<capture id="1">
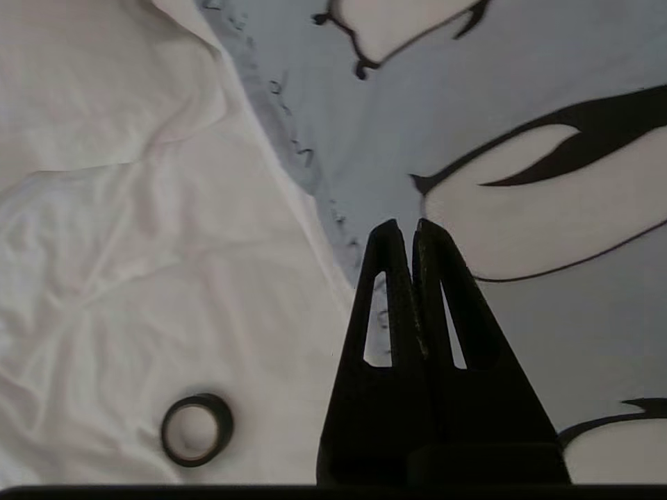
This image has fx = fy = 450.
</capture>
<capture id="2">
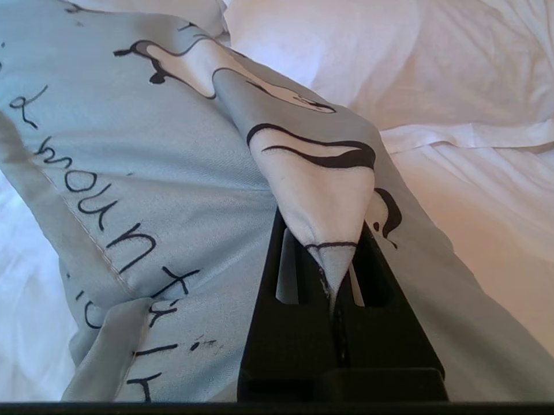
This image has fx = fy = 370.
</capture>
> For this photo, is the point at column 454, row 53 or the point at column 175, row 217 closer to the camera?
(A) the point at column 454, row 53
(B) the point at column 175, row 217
(B) the point at column 175, row 217
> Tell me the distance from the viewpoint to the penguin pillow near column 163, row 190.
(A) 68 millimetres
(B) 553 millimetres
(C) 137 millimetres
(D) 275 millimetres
(C) 137 millimetres
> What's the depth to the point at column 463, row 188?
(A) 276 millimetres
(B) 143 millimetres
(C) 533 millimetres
(C) 533 millimetres
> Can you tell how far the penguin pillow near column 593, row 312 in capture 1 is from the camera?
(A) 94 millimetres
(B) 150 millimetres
(B) 150 millimetres
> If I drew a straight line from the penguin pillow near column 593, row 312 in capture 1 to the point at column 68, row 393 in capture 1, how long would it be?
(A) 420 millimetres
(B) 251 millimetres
(A) 420 millimetres
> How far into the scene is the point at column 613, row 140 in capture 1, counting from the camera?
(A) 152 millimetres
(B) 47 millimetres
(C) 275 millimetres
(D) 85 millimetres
(A) 152 millimetres
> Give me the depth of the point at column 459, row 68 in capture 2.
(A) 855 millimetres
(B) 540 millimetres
(B) 540 millimetres
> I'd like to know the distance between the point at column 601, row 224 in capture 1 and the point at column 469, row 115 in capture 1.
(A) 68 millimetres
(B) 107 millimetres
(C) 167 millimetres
(A) 68 millimetres
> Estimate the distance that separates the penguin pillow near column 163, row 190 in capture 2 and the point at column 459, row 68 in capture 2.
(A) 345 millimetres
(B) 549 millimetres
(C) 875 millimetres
(B) 549 millimetres
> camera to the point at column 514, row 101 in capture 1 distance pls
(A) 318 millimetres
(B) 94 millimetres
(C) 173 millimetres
(C) 173 millimetres
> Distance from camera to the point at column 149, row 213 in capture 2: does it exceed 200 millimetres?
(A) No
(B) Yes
(A) No
